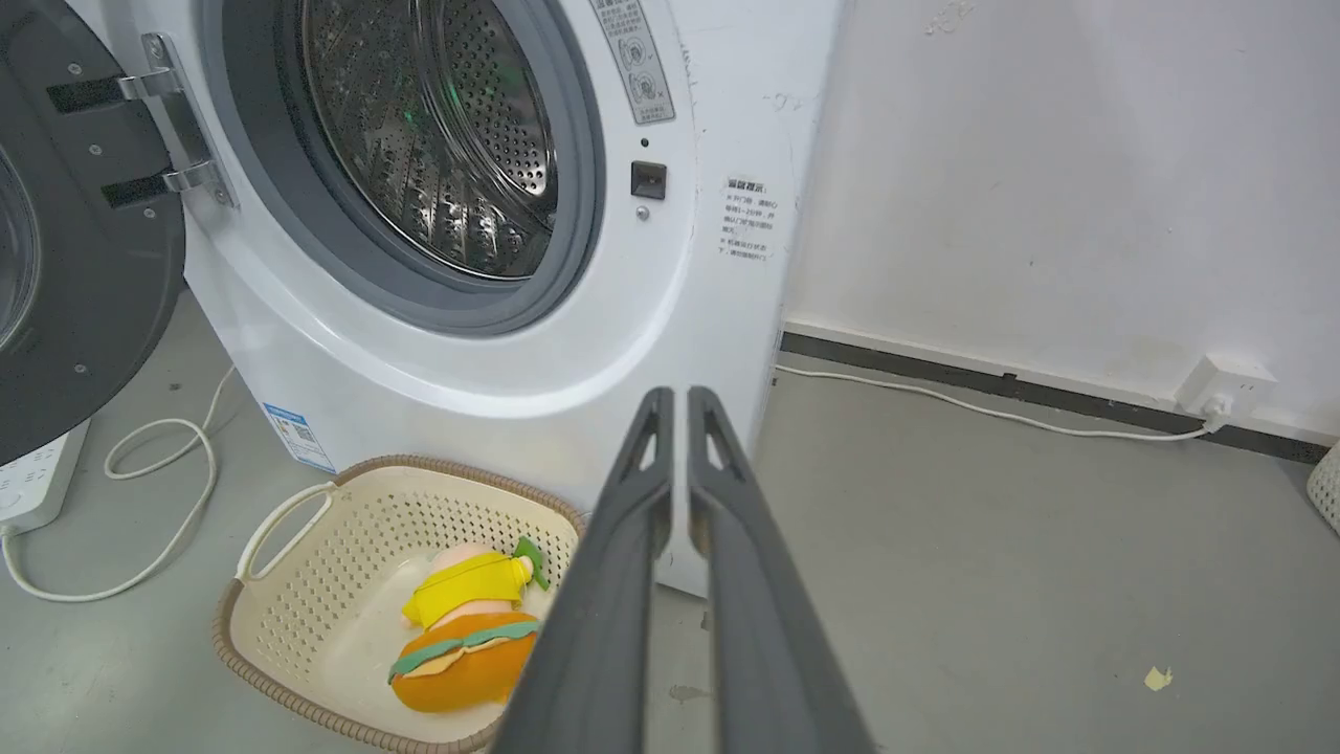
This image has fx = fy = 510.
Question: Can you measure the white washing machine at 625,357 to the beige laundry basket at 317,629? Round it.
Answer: Roughly 46cm.

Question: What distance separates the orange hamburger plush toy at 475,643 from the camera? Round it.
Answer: Estimated at 47cm.

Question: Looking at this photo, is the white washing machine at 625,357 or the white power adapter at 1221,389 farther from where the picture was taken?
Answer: The white power adapter, I'd say.

